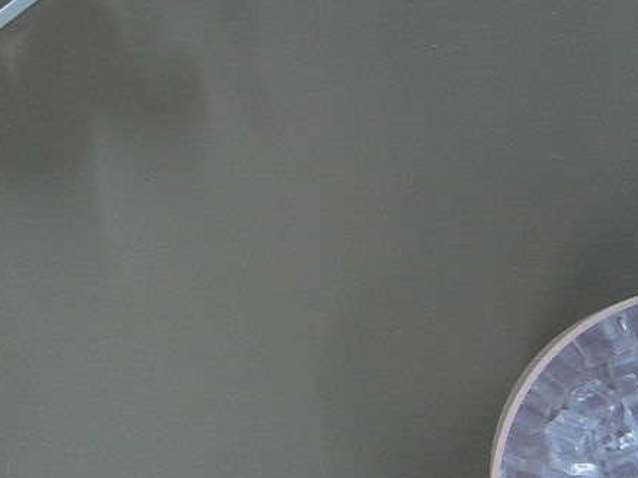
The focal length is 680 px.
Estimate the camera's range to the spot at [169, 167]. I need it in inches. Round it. 17
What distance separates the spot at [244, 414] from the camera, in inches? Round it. 16
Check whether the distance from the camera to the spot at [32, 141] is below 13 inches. no
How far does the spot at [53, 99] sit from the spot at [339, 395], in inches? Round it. 10
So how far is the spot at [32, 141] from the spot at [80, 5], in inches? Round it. 4
